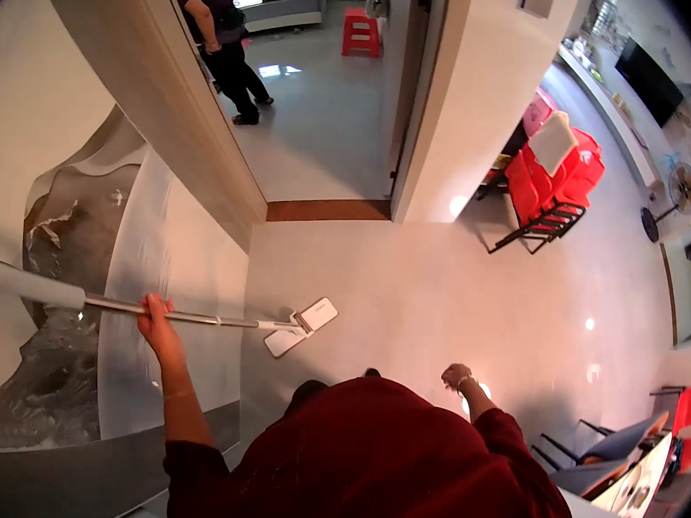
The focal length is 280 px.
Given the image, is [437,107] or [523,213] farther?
[523,213]

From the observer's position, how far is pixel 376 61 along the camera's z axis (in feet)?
6.536

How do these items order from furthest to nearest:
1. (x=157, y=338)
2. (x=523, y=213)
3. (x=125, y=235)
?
(x=523, y=213), (x=125, y=235), (x=157, y=338)

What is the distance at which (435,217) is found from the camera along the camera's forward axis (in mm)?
1621

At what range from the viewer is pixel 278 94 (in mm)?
2041

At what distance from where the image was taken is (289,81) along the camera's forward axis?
2.102 m

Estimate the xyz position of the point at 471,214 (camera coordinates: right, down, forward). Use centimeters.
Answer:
(81.0, -28.8, 162.5)

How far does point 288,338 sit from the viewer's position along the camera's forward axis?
137.5 centimetres

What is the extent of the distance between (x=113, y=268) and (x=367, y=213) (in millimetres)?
1384

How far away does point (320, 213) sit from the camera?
164.9cm

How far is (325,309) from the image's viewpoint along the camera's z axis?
1443 millimetres

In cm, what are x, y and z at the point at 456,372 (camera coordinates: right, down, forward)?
(27.8, 27.6, 60.3)

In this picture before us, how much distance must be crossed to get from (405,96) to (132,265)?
1088 mm

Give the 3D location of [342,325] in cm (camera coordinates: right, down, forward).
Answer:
(-1.7, 35.0, 142.1)

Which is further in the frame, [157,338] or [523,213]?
[523,213]

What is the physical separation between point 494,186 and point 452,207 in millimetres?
361

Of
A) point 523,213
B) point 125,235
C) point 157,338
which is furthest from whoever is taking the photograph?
point 523,213

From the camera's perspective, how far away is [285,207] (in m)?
1.660

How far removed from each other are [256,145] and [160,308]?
1.822 metres

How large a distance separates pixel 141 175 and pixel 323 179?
1223mm

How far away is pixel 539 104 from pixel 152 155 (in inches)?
65.21

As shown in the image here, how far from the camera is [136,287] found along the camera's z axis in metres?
0.579

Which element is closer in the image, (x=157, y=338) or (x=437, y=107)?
(x=157, y=338)
